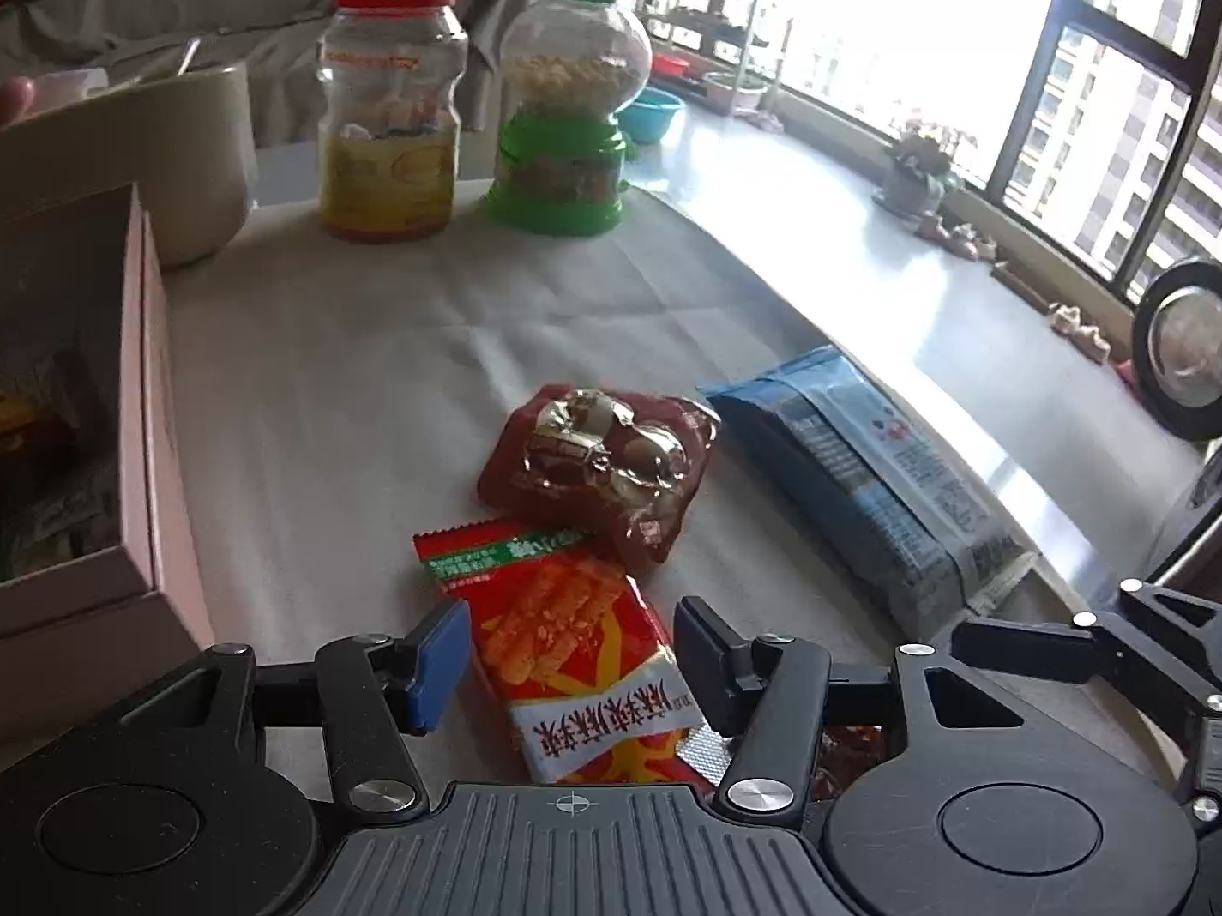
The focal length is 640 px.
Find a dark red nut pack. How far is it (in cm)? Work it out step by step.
Pixel: (601, 467)
Endpoints: (509, 415), (693, 500)
Apparent size = √((693 − 509)² + (500 − 415)²) = 203 px
Physical size ≈ 7.2 cm
Distance = focal length × physical size / apparent size = 640 × 7.2 / 203 = 22.7 cm
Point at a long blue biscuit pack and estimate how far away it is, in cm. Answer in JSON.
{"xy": [869, 481], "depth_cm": 23.0}
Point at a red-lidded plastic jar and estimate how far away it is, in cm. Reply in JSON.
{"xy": [393, 113], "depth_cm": 28.7}
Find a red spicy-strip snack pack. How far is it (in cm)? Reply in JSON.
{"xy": [582, 652], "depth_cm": 17.2}
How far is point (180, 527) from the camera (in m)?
0.169
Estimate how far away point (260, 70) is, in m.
1.036
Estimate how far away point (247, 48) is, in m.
1.112
